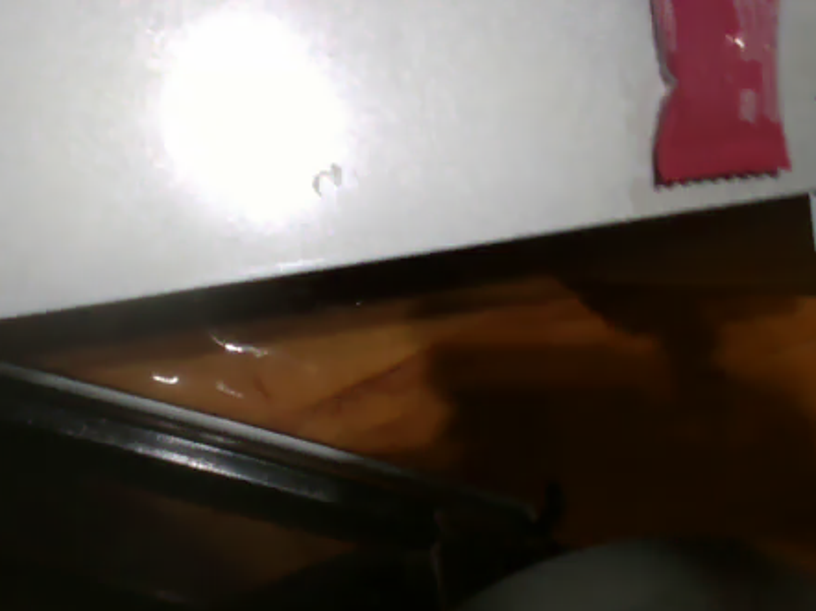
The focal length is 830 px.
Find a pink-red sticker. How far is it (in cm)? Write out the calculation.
Location: (720, 91)
Edge pixels: (667, 93), (778, 91)
Size in the image = √((778 − 667)² + (93 − 91)²) = 111 px
Physical size ≈ 2.1 cm
Distance = focal length × physical size / size in the image = 830 × 2.1 / 111 = 15.7 cm
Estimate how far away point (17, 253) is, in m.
0.18
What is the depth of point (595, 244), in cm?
35.5
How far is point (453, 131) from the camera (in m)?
0.17
